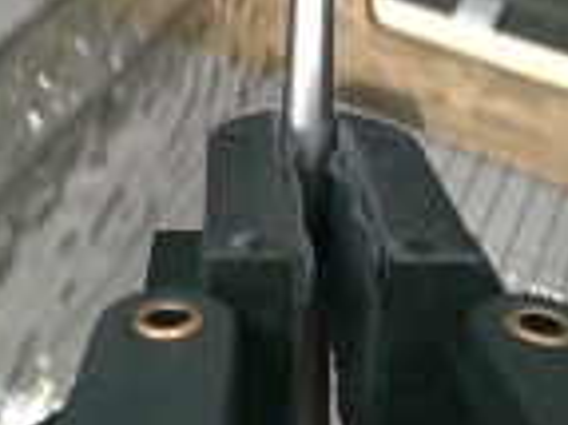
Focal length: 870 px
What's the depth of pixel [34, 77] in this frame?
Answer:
25.3 cm.
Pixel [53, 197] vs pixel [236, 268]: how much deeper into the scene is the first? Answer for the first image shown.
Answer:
15.2 cm.
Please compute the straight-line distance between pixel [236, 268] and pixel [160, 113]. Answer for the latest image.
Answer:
20.0 cm.
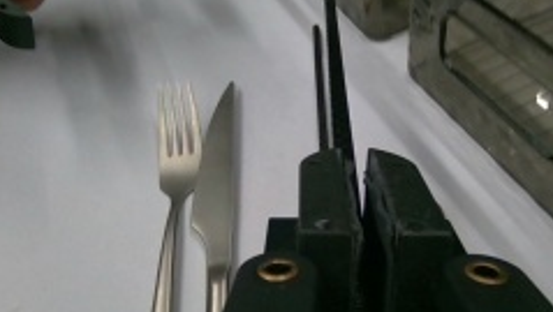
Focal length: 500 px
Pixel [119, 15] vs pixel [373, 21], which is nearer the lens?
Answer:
Pixel [373, 21].
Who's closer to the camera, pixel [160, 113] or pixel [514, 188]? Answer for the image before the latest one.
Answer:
Pixel [160, 113].
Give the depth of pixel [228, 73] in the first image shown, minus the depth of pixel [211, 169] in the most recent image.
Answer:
4.3 cm.
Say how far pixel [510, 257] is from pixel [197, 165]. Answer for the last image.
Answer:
15.6 cm.
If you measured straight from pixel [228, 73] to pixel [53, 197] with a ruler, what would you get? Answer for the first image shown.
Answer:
10.0 cm.
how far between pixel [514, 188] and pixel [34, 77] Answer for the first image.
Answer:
17.0 cm.
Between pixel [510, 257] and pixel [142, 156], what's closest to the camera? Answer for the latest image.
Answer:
Pixel [510, 257].
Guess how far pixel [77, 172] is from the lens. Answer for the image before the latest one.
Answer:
23.3 cm.
